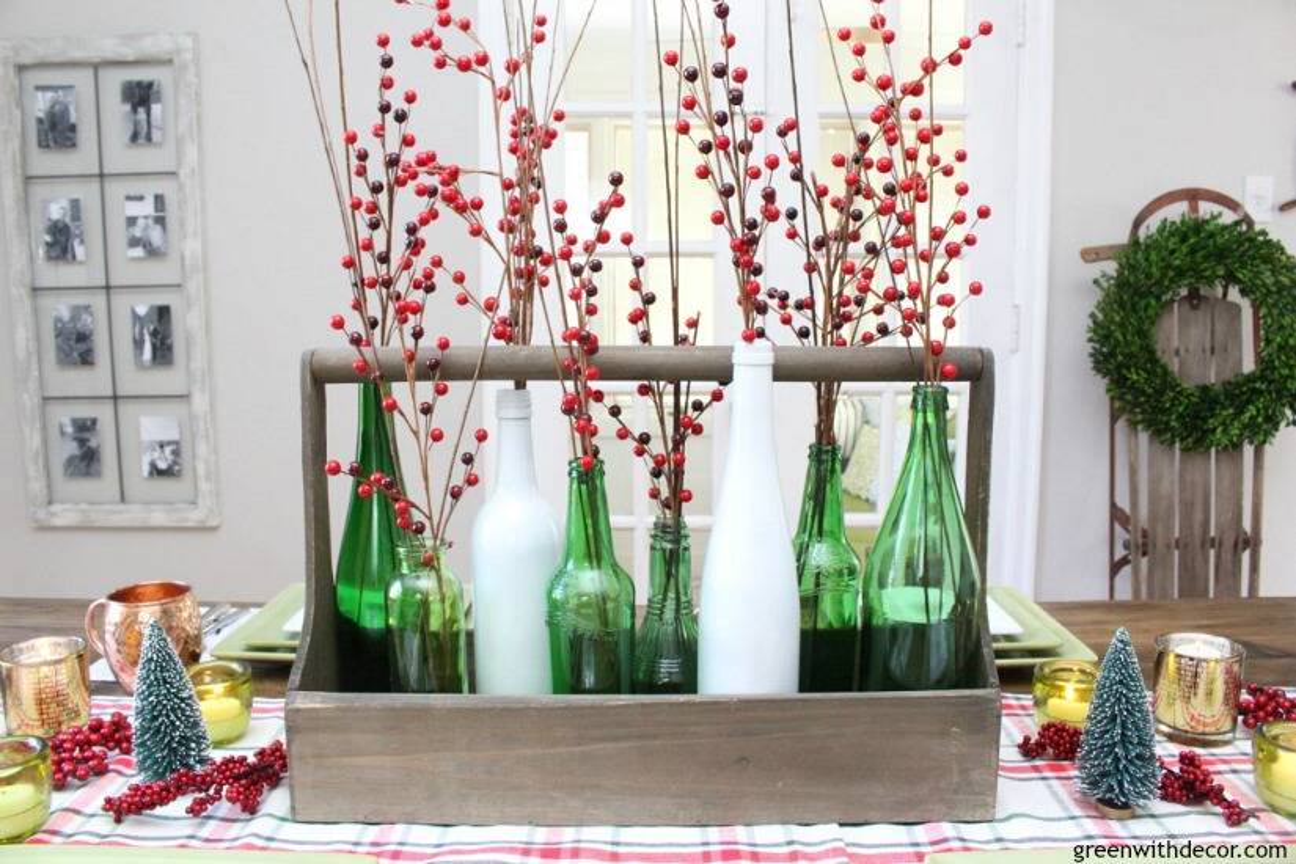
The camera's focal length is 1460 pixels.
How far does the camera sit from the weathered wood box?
3.3 feet.

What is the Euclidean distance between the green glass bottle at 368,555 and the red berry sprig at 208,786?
0.7 feet.

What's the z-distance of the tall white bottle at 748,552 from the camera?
3.4 feet.

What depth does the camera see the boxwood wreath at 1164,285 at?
8.9 feet.

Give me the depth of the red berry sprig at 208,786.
3.5 feet.

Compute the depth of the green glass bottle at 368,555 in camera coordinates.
3.9 feet.

